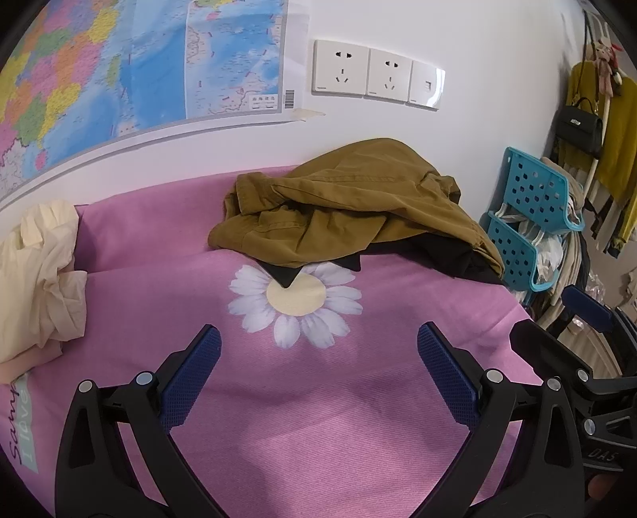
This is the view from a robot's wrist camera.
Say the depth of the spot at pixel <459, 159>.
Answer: That's 47.3 cm.
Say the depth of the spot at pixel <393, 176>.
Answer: That's 32.1 cm.
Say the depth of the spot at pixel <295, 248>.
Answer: That's 28.1 cm.
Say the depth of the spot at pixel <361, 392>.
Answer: That's 17.9 cm.
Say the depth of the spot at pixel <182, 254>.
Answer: That's 33.7 cm.
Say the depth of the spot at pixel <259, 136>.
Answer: That's 31.9 cm.
